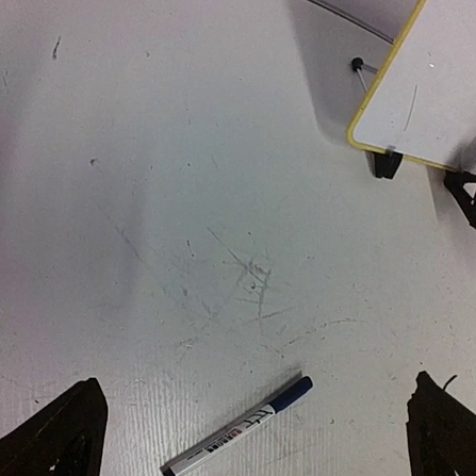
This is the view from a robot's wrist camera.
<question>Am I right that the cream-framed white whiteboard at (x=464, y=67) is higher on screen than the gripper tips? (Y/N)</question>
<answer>Y.</answer>
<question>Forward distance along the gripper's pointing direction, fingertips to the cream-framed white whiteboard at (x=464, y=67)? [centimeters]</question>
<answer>Approx. 29.6 cm.</answer>
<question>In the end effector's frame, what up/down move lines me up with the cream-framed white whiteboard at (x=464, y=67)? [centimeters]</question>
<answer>The gripper should go 9.6 cm up.</answer>
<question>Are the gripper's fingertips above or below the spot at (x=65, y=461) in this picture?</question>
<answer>In the picture, the gripper's fingertips are above the spot at (x=65, y=461).</answer>
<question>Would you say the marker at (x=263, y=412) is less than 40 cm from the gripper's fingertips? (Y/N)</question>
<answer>Y</answer>
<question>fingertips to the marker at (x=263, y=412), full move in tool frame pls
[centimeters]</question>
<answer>Move 0.4 cm right, 16.7 cm down and 11.0 cm forward.</answer>
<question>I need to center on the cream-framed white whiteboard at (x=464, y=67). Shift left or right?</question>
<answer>Right, that's it.</answer>
